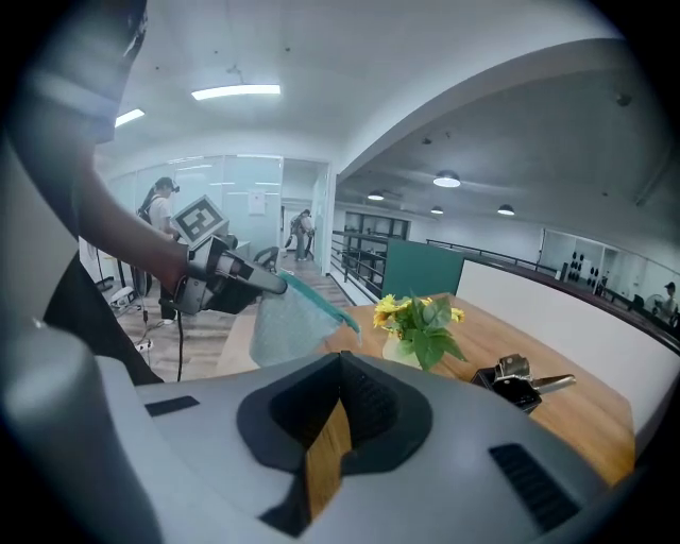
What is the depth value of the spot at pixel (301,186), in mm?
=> 3476 mm.
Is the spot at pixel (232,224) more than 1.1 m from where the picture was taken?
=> Yes.
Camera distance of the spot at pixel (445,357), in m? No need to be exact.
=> 0.35 m.
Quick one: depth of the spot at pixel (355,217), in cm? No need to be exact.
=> 467 cm.
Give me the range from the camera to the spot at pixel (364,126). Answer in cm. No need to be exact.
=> 178 cm.
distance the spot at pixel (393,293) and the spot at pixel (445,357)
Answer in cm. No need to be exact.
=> 97 cm.
